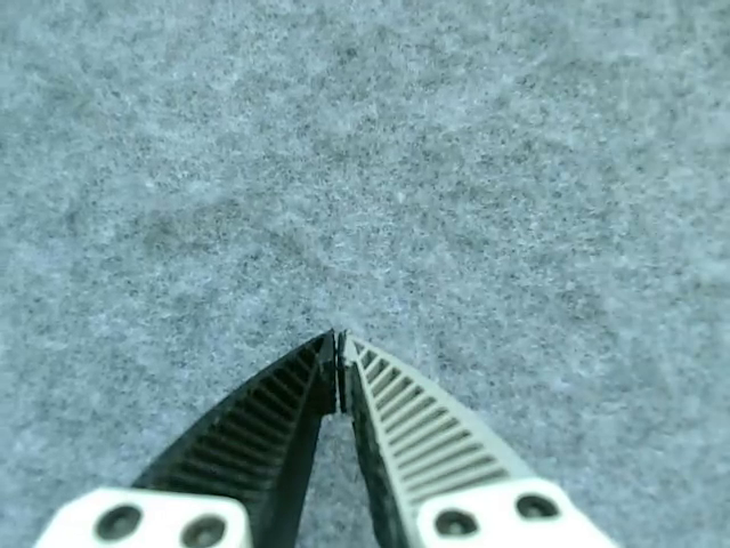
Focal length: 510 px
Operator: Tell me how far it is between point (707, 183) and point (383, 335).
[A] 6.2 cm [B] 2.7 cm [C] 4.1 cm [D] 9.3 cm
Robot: D
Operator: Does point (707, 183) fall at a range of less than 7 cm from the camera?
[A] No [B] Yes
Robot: A
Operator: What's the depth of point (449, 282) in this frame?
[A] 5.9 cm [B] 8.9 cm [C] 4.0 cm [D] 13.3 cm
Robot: D
